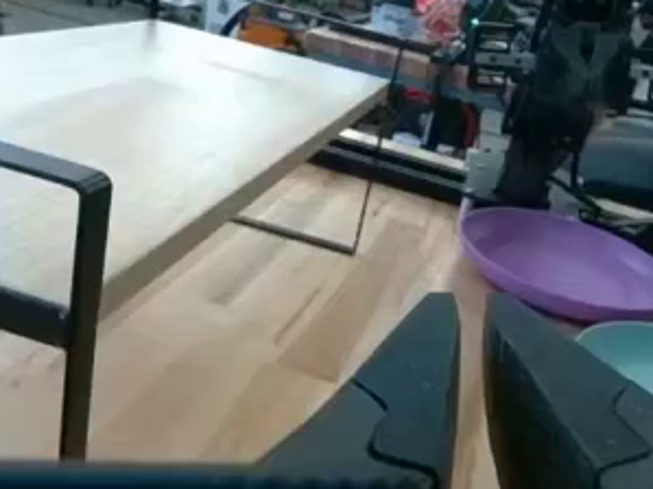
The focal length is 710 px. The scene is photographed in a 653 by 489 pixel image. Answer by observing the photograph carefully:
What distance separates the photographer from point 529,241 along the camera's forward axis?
68.5 centimetres

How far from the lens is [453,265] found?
633 millimetres

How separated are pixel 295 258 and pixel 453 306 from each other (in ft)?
1.597

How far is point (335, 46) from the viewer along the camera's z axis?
1.846 m

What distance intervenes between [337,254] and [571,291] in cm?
21.4

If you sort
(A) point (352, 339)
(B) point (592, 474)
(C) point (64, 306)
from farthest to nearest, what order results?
(A) point (352, 339)
(C) point (64, 306)
(B) point (592, 474)

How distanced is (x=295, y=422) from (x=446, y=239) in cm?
33.4

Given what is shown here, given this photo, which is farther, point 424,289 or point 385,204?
point 385,204

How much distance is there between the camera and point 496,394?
8.9 cm

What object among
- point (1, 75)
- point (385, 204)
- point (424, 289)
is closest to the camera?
point (1, 75)

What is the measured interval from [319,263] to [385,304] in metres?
0.075

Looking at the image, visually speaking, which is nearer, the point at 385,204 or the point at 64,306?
the point at 64,306

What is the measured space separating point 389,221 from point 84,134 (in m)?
0.430

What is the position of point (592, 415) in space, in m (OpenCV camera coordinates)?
(0.025, 0.016, 0.065)

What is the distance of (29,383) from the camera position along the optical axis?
1.288 ft

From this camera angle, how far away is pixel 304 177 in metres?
0.773

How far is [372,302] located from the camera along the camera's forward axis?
540mm

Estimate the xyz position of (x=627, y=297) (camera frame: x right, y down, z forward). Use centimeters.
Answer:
(27.6, 4.9, 62.2)

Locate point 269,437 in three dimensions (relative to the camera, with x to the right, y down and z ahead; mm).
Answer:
(-28, 101, 385)

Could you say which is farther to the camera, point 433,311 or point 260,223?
point 260,223

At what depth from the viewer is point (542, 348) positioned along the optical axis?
0.082 m

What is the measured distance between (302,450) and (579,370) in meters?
0.032

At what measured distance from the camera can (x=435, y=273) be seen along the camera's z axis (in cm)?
60.6
